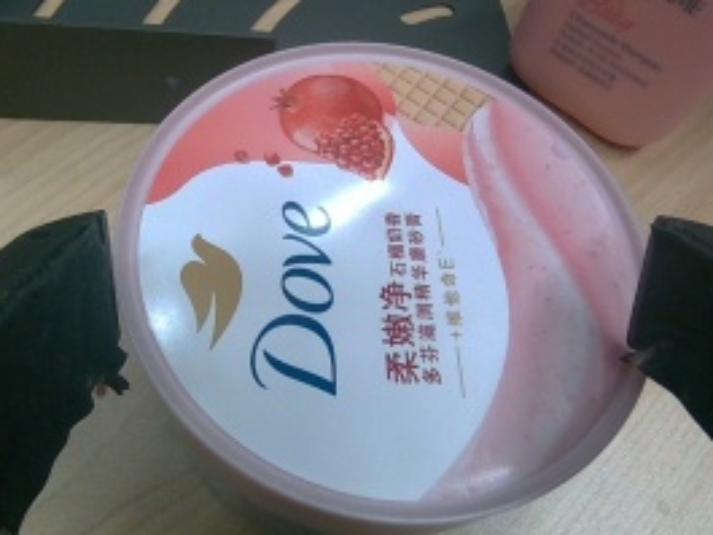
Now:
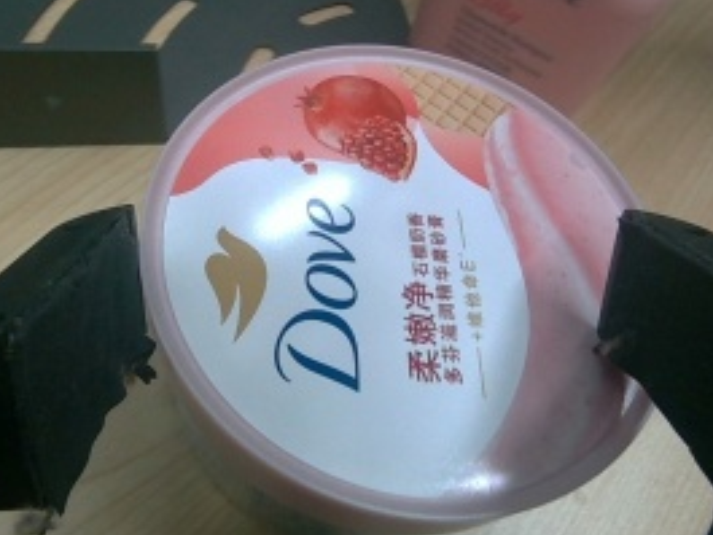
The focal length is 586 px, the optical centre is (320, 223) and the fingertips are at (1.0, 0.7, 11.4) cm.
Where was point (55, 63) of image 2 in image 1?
[171, 44]
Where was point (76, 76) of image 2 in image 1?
[191, 58]
